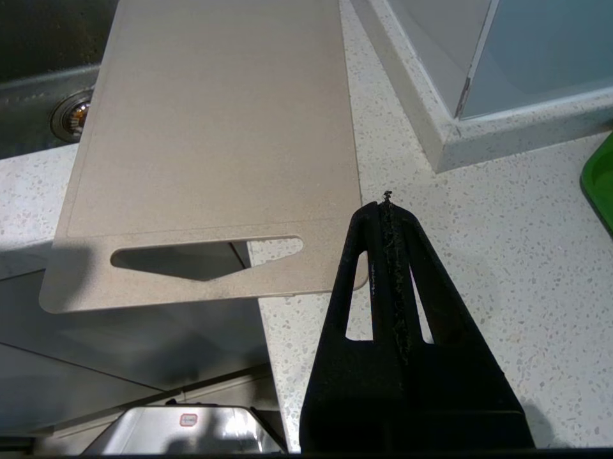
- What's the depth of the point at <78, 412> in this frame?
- About 98.1 cm.
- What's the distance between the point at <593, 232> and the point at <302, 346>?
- About 24.3 cm.
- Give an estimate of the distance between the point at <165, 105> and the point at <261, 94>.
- About 9.2 cm.
